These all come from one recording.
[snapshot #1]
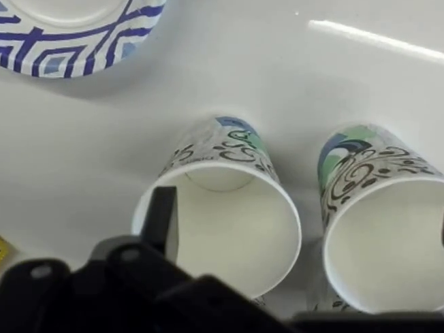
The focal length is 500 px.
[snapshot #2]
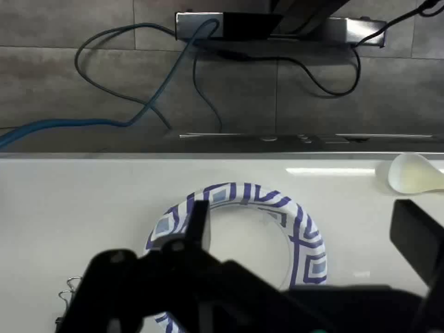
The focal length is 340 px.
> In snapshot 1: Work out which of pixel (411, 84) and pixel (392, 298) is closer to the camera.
pixel (392, 298)
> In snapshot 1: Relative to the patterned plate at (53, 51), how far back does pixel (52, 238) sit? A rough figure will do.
about 91 millimetres
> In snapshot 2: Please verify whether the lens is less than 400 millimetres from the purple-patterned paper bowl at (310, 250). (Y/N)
Y
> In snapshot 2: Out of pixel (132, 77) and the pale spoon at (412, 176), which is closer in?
the pale spoon at (412, 176)
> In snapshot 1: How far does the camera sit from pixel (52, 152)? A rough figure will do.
about 367 millimetres
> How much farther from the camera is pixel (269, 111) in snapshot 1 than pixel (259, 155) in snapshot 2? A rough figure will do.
47 millimetres
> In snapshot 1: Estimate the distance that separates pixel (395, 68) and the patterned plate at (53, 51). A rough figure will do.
about 224 millimetres
